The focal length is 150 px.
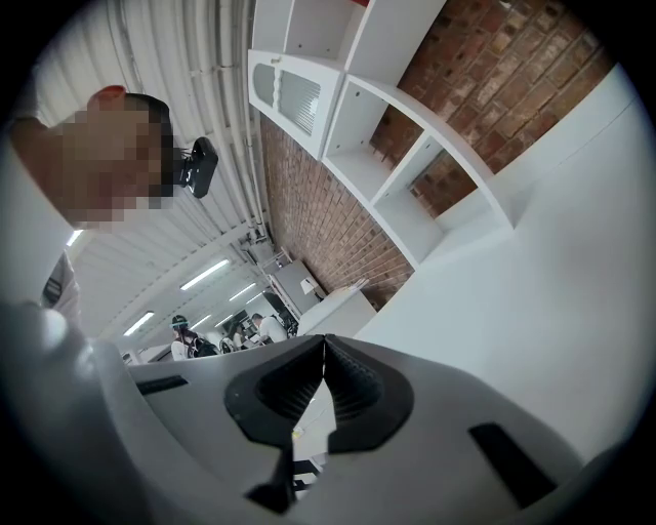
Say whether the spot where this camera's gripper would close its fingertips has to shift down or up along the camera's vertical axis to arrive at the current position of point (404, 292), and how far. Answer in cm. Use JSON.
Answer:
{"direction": "down", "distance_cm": 2.9}

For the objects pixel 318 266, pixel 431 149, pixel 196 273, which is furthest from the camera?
pixel 196 273

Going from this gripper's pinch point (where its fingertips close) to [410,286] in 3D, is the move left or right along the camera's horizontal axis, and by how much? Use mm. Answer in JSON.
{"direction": "right", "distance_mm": 226}

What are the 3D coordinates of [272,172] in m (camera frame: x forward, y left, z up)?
(1.658, 0.666, 1.064)

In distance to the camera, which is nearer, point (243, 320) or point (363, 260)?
point (363, 260)

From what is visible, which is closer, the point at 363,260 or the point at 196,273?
the point at 363,260

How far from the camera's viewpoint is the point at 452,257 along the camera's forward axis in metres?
0.309

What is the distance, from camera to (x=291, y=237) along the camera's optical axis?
2.410 m

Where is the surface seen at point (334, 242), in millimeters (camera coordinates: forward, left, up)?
(1435, -65, 176)

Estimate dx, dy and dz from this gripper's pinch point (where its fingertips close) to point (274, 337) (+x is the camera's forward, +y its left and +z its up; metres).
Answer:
(2.599, 1.015, -1.412)

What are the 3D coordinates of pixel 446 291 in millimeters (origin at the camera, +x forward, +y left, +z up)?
(234, -211, -54)

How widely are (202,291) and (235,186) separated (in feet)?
11.802

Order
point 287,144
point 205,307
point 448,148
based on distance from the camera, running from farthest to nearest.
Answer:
point 205,307 > point 287,144 > point 448,148

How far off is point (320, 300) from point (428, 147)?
1953 mm

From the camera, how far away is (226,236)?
2.838 metres

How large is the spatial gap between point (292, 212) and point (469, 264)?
185.6 centimetres

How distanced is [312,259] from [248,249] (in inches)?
86.65

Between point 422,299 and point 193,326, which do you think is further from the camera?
point 193,326

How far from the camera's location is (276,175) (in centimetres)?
160.9

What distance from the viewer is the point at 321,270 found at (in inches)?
85.25

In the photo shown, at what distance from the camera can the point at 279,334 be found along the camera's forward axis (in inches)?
107.68

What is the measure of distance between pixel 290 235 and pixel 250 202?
0.799m

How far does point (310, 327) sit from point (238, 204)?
2.578m

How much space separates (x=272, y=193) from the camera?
2.044 meters

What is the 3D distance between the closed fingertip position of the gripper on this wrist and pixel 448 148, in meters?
0.374

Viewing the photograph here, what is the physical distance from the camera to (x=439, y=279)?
0.944ft

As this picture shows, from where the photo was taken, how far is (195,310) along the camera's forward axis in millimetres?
3617
